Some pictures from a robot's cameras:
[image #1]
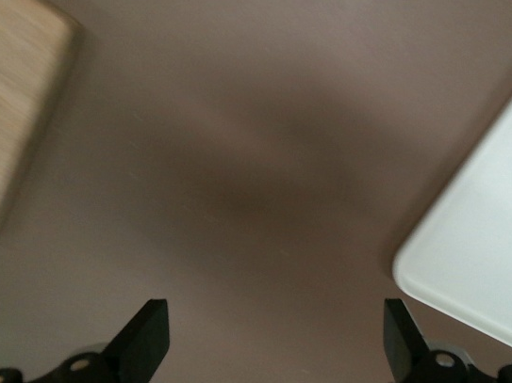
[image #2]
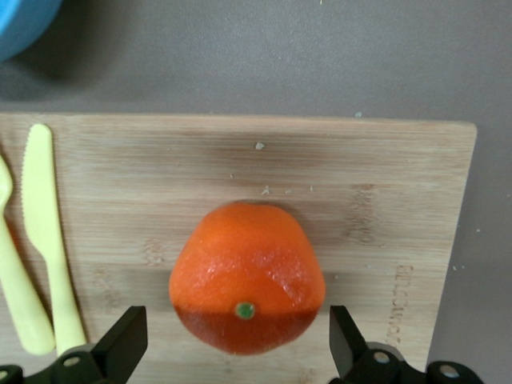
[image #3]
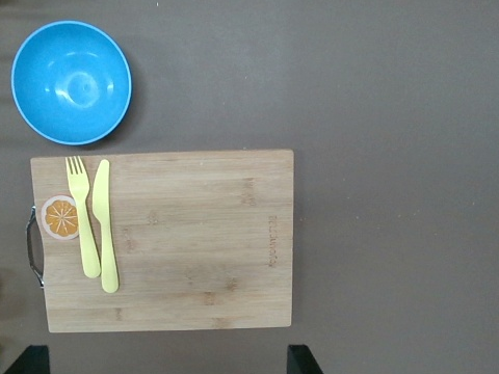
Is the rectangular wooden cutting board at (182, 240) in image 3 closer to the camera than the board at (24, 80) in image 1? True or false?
False.
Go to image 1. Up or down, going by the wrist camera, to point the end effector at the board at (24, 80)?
Up.
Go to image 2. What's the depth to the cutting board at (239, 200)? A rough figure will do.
0.18 m.
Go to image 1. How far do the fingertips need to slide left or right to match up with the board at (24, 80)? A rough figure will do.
Left 0.21 m.
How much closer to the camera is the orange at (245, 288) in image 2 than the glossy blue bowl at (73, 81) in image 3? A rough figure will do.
0.36 m.
